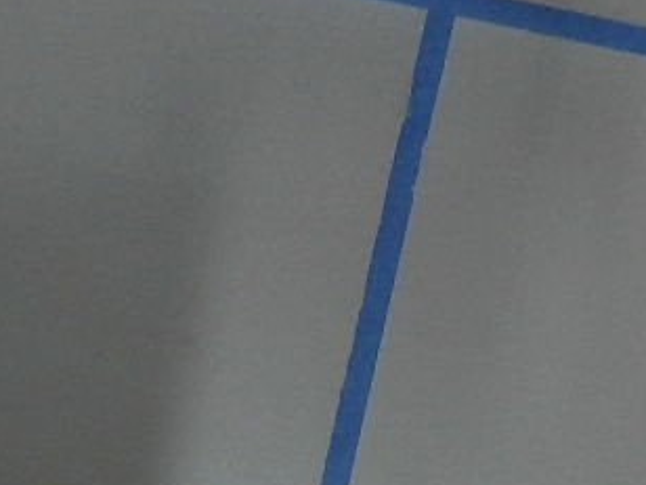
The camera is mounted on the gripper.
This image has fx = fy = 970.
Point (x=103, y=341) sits 0.342 meters from the camera.
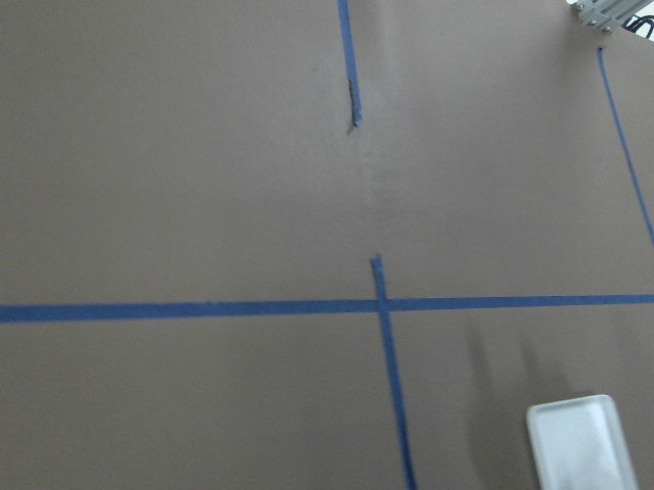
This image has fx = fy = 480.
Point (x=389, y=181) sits 0.422 meters from the camera.
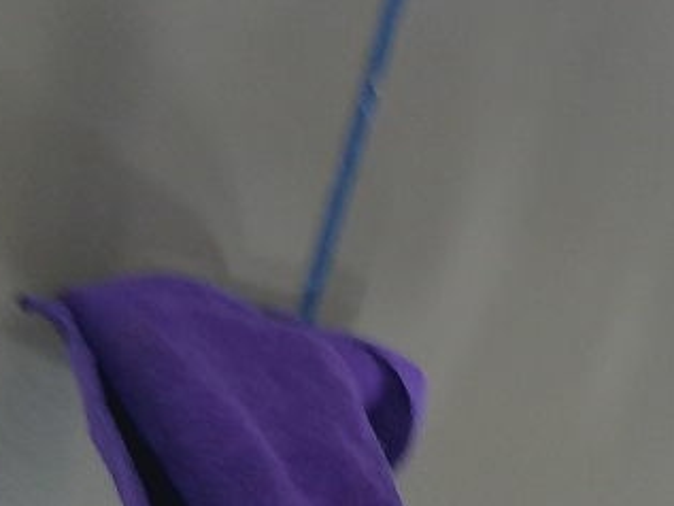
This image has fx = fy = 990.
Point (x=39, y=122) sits 0.336 meters from the camera.
